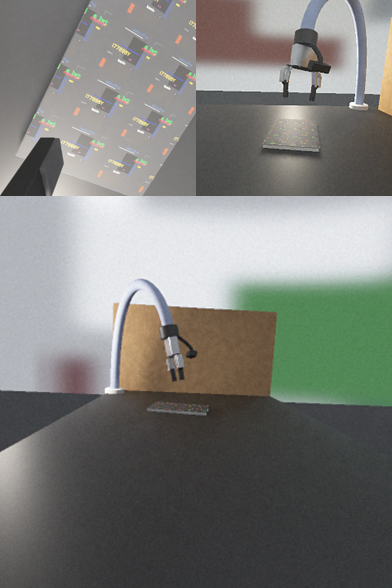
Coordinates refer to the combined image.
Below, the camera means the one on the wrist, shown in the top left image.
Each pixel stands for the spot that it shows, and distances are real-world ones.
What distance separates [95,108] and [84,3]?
9.7 cm

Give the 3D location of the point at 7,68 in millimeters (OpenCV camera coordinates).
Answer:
(-83, -27, 191)

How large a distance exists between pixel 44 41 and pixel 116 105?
0.089 m

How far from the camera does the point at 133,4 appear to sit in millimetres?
169

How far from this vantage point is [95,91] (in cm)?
18.8

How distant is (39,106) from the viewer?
190 millimetres

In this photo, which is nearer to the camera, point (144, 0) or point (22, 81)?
point (144, 0)

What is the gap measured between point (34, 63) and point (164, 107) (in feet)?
0.440

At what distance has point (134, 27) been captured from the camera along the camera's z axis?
17.4cm

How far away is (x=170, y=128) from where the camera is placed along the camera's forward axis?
20.2 cm

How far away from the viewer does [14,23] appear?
18.1 centimetres

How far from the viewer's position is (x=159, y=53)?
181 millimetres

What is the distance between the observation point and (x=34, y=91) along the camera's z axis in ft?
0.648

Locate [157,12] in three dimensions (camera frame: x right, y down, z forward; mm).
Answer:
(53, -77, 171)

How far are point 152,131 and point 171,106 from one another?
0.108ft
